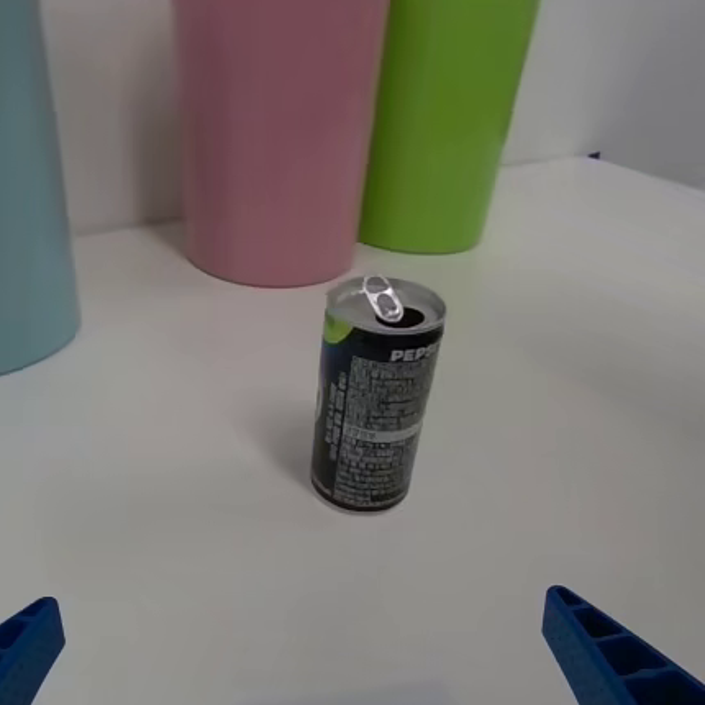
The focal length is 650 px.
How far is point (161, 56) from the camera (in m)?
0.543
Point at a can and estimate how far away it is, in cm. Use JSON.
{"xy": [379, 395], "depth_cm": 27.9}
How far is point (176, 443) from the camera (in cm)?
35.6
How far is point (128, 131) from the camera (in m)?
0.563
